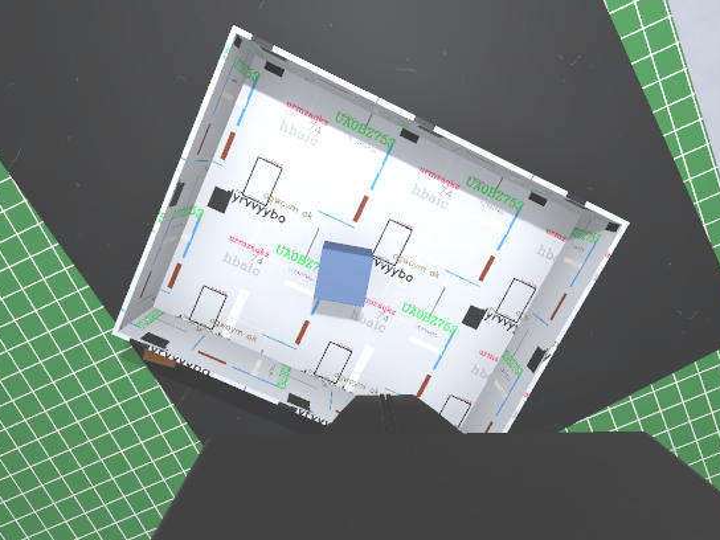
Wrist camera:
front-most of the spot at (36, 409), the block near (343, 273)	The block near (343, 273).
the bin near (379, 188) camera distance	37.7 centimeters.
the spot at (13, 293) depth value	39.2 centimeters.
